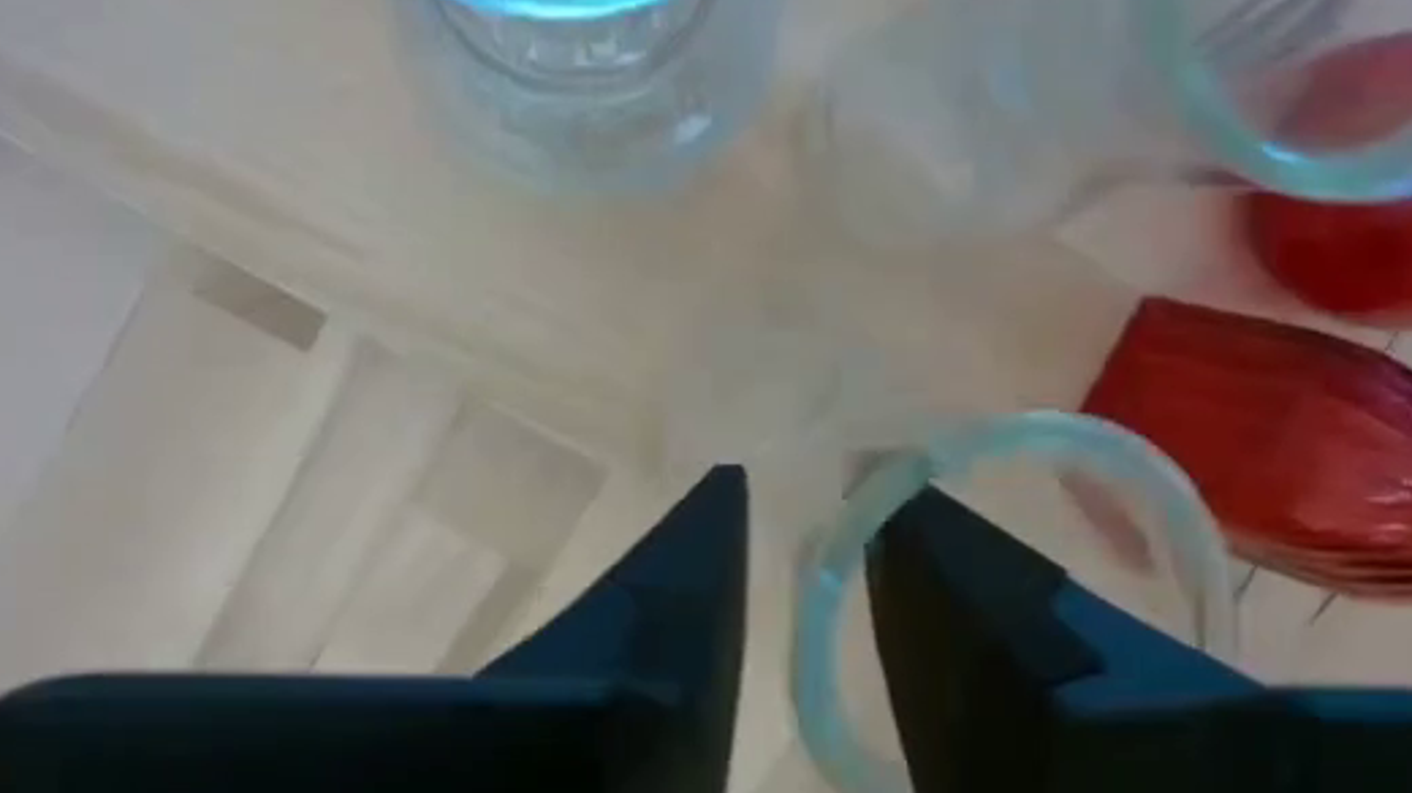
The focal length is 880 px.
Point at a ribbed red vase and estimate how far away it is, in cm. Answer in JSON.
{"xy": [1372, 487], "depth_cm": 15.6}
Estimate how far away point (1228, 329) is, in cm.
20.4
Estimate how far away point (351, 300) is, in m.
0.212
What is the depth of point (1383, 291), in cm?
20.5
